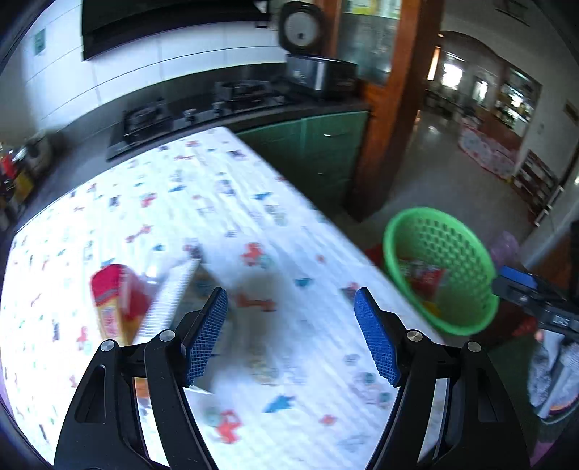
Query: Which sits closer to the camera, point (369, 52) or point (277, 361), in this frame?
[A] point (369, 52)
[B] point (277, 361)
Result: B
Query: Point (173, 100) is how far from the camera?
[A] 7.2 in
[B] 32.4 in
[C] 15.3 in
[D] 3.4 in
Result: B
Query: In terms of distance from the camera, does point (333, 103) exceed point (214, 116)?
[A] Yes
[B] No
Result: A
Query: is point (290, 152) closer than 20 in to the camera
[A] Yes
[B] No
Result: B
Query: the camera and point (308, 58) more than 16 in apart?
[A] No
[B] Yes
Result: B
